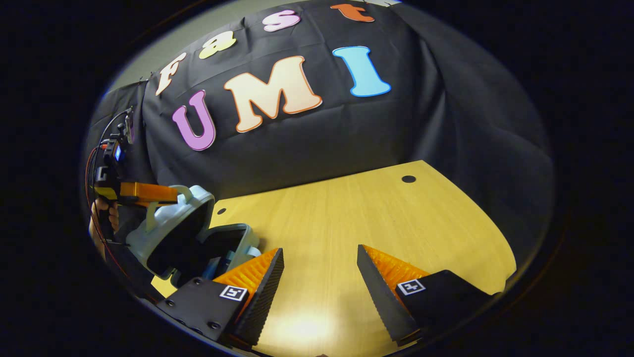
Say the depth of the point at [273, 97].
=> About 21.1 in
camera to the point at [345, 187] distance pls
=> About 24.5 in
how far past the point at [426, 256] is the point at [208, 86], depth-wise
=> About 8.6 in
